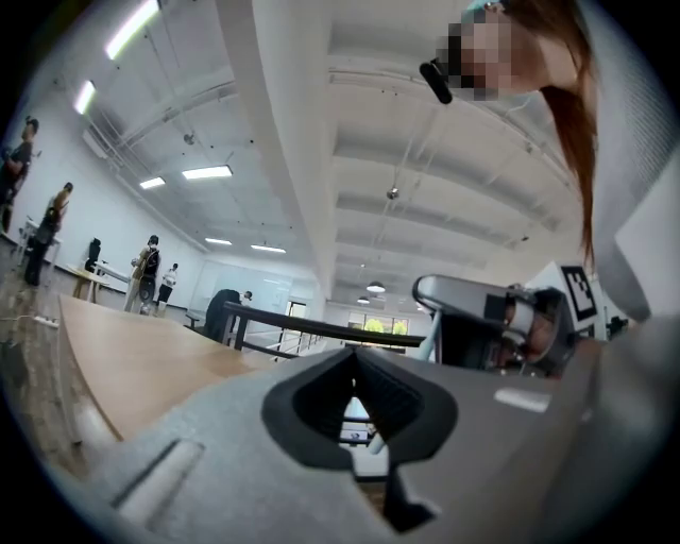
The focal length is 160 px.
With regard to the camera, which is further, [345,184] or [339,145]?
[345,184]

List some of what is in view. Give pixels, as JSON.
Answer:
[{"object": "tabletop", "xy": [128, 360]}]

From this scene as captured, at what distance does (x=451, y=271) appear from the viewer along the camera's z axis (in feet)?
16.883

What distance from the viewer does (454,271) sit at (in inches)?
200.86

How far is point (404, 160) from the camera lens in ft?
5.427

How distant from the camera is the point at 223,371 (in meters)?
0.471

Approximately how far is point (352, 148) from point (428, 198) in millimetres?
1786

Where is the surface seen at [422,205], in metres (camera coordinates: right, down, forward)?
(1.680, -1.370, 3.072)

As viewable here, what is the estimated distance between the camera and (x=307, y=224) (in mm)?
1972

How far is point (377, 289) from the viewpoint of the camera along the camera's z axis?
171.86 inches

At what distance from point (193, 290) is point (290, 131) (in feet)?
19.442

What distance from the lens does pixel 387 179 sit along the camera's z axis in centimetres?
262.6

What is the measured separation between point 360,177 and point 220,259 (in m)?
5.356

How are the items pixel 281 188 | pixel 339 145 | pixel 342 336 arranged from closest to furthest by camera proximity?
1. pixel 342 336
2. pixel 281 188
3. pixel 339 145

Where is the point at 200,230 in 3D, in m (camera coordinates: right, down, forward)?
(-4.873, -1.364, 4.318)

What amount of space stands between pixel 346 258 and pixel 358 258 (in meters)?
0.406

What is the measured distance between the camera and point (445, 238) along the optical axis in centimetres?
390.7

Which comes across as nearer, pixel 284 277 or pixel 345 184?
pixel 345 184
